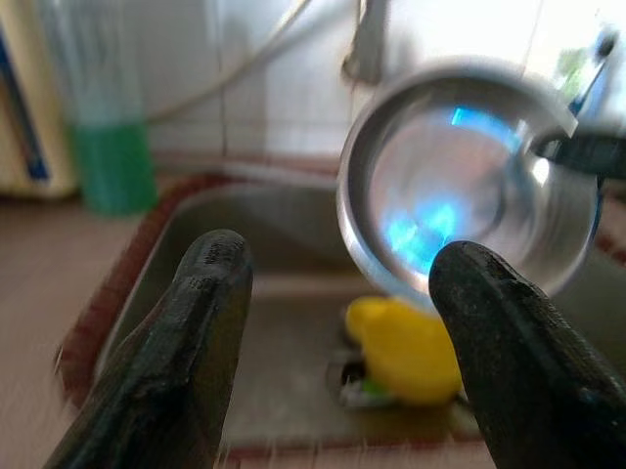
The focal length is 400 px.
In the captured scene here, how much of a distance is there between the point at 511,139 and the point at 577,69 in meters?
0.215

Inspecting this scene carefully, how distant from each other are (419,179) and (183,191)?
24.8 centimetres

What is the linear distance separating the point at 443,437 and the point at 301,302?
1.059 ft

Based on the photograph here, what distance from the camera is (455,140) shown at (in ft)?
0.928

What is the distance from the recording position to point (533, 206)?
0.900 feet

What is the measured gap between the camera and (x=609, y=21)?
373 mm

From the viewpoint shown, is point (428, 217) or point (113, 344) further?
point (428, 217)

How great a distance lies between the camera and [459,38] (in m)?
0.474

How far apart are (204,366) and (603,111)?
1.921 feet

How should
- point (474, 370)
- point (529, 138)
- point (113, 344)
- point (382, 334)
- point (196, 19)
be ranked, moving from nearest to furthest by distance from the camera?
point (474, 370), point (113, 344), point (529, 138), point (382, 334), point (196, 19)

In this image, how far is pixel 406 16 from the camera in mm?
455

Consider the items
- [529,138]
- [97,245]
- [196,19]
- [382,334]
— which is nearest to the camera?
[529,138]

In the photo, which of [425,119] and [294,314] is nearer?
[425,119]

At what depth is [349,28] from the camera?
454 millimetres

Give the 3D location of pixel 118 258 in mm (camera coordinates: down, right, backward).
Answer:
(17, -145, -289)

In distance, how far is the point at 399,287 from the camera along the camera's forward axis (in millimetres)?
247

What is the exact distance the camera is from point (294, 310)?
1.569ft

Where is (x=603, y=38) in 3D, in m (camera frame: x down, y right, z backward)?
(-0.186, 0.274, -0.370)

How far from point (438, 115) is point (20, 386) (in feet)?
0.963

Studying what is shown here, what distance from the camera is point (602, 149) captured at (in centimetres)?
23.3

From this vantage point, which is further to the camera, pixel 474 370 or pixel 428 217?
pixel 428 217

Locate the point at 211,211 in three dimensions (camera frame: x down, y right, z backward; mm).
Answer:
(-25, -112, -425)

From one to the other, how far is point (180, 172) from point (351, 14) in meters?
0.266
